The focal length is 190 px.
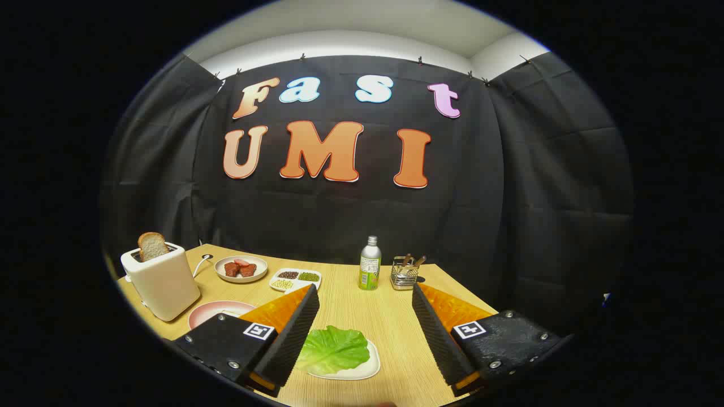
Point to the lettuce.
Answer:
[332, 349]

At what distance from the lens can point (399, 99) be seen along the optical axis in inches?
30.24

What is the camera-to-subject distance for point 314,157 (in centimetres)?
78.9

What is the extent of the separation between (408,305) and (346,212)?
0.52m

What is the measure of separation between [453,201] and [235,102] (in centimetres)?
147.7

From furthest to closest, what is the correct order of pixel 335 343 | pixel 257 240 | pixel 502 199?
pixel 257 240, pixel 502 199, pixel 335 343

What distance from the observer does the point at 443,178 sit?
2.661 ft

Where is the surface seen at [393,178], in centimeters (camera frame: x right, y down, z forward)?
(12.0, -16.8, 81.1)

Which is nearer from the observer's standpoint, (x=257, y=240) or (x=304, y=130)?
(x=304, y=130)

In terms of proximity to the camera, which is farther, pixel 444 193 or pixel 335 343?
pixel 444 193

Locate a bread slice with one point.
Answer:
(151, 246)

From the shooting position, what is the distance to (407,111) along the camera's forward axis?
2.546 ft

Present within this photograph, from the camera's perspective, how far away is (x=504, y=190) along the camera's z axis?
29.30 inches

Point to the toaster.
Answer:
(161,280)

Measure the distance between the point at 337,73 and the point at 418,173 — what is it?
0.80 m

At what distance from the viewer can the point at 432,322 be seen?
0.09 m

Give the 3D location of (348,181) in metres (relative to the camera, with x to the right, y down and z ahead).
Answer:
(-0.081, -0.151, 0.805)

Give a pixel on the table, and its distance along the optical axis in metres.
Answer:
(390, 322), 0.388 metres

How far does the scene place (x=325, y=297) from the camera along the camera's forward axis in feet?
1.62

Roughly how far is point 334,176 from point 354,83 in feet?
1.98

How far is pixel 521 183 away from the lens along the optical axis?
61.9cm
